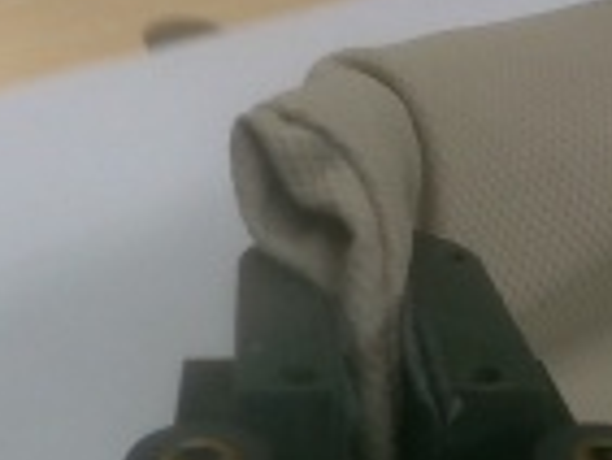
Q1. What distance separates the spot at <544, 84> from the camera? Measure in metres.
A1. 0.128 metres

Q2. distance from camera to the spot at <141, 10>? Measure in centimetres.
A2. 47.0 centimetres

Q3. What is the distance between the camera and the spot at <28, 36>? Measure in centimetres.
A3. 43.1 centimetres

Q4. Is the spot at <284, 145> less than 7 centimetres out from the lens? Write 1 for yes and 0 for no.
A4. 0

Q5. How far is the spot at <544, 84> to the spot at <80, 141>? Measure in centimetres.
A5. 25.3 centimetres

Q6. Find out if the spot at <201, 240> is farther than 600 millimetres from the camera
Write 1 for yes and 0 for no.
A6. 0

